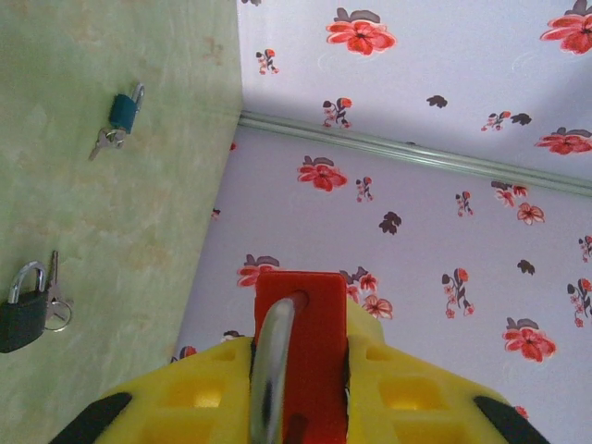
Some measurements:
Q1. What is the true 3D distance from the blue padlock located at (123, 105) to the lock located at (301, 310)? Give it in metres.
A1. Around 0.273m, point to point.

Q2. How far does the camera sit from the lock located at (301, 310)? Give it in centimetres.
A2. The depth is 8.1cm.

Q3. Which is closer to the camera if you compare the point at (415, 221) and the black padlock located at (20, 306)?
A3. The black padlock located at (20, 306), I think.

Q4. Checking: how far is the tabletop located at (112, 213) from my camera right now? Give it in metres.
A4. The depth is 0.319m.

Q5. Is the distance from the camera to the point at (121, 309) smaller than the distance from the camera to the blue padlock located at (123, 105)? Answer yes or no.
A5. No

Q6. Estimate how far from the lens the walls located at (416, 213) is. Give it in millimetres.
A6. It's roughly 846mm from the lens.

